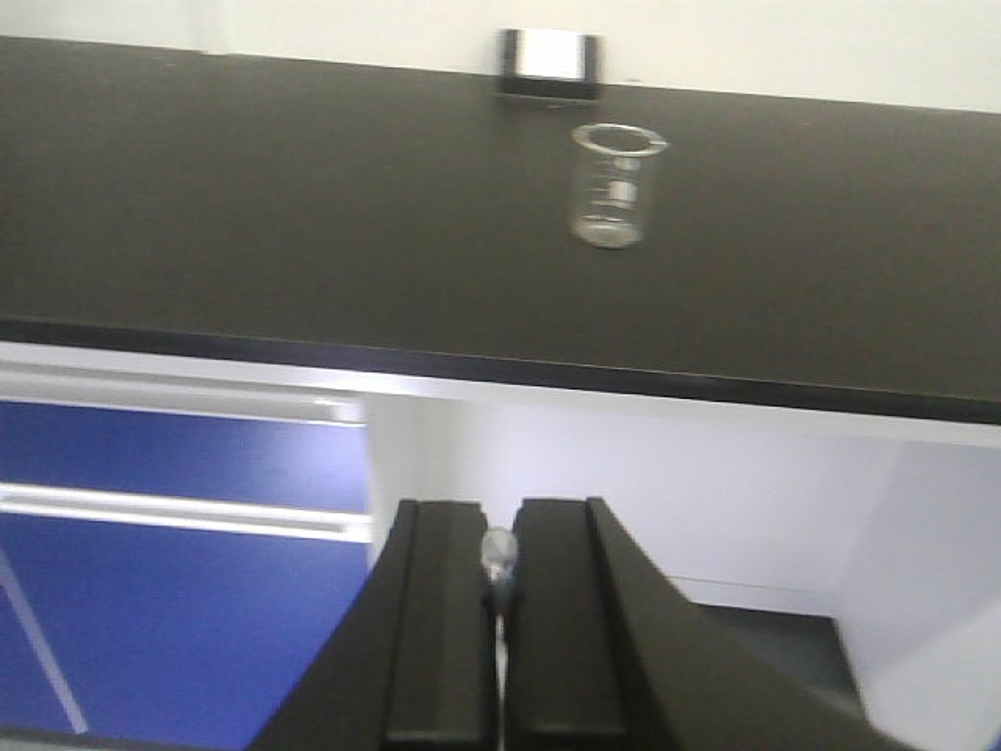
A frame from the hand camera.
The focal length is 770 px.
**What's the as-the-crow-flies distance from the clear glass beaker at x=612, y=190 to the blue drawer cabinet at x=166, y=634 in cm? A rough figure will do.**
My estimate is 66 cm.

